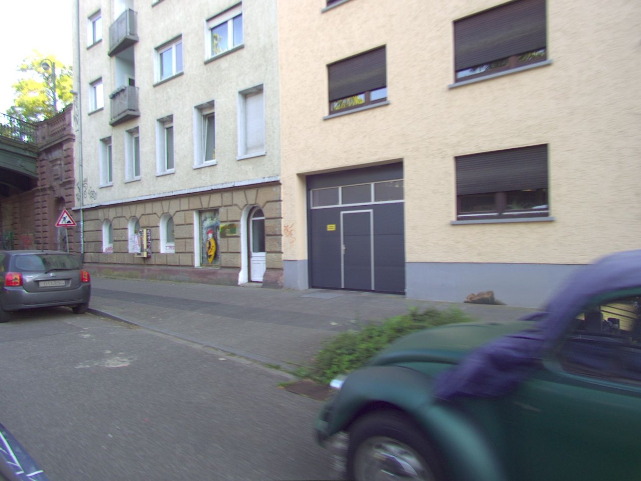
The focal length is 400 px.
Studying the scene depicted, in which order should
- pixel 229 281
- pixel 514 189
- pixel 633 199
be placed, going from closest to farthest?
pixel 633 199 < pixel 514 189 < pixel 229 281

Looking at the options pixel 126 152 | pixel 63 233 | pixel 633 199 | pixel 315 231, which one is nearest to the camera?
pixel 633 199

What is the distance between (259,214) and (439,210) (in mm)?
5767

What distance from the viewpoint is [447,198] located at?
27.3 ft

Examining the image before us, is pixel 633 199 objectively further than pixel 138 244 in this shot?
No

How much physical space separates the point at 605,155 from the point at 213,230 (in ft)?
34.9

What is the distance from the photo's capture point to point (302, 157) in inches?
418

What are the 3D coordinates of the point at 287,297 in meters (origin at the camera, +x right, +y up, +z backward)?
(-0.81, -1.36, -9.77)

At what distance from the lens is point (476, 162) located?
8000 millimetres

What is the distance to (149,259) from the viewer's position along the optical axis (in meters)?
14.9

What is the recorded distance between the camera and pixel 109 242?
17.4m

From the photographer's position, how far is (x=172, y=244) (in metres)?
14.6

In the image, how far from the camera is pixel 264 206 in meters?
11.4

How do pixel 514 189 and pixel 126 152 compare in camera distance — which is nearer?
pixel 514 189

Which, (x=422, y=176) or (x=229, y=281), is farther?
(x=229, y=281)

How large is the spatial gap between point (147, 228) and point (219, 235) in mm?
4090

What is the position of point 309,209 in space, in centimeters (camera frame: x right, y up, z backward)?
(-31, 82, -1109)

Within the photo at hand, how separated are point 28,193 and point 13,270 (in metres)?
18.1

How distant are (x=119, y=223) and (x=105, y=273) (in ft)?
7.43

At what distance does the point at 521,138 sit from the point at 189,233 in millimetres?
10315

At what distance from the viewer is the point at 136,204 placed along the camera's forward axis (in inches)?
612

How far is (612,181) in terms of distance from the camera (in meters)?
6.66

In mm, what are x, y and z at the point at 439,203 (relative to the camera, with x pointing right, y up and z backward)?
(2512, 750, -8422)
